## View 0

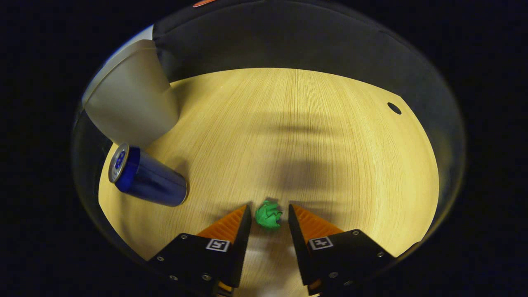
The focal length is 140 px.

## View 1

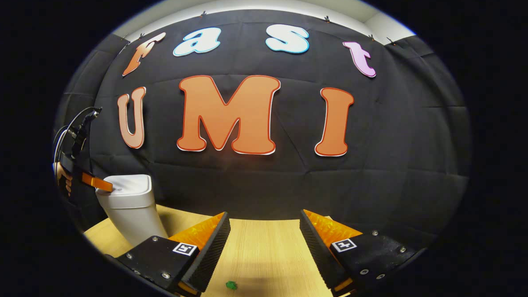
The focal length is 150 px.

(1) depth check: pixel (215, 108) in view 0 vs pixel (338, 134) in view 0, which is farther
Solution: pixel (215, 108) in view 0
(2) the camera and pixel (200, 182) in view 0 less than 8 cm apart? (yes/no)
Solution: no
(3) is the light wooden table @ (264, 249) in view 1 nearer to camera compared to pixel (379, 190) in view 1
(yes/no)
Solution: yes
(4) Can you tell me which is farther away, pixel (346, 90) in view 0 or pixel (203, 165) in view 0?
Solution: pixel (346, 90) in view 0
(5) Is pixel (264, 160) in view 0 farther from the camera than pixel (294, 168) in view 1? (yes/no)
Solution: no
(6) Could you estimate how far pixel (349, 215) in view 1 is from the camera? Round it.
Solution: 72 cm
